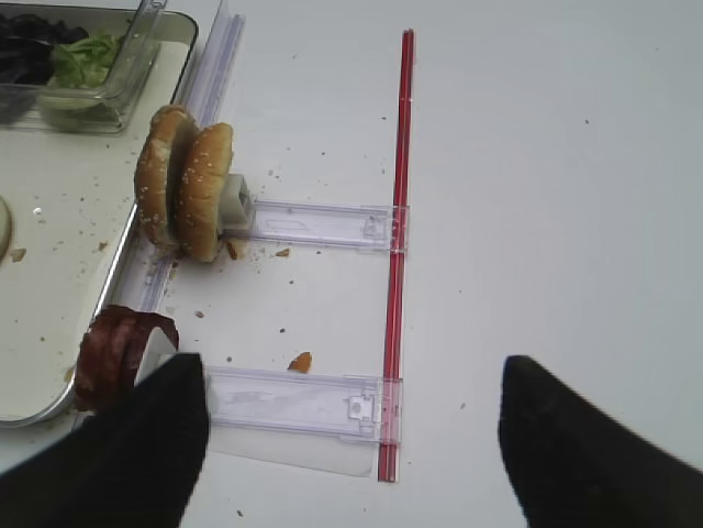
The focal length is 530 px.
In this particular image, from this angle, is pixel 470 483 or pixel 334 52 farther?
pixel 334 52

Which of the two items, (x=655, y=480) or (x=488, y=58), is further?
(x=488, y=58)

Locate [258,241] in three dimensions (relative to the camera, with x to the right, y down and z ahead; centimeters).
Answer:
(-7.0, -0.4, 39.0)

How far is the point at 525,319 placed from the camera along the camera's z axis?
362 millimetres

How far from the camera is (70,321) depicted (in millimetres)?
353

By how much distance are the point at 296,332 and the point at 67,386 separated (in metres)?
0.134

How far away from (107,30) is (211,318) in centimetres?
29.6

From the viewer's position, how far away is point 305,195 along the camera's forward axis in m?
0.414

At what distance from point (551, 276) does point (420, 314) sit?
9.9 cm

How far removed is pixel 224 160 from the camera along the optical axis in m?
0.330

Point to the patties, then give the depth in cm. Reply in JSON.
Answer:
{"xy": [115, 354], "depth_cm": 28.0}

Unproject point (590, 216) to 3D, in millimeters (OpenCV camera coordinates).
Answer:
(178, -24, 407)

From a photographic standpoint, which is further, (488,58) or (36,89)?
(488,58)

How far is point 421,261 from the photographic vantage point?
38.4 cm

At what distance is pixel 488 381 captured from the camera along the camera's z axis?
339 millimetres

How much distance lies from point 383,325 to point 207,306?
0.120m

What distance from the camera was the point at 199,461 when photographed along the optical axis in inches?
4.54

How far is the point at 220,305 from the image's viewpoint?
1.192ft
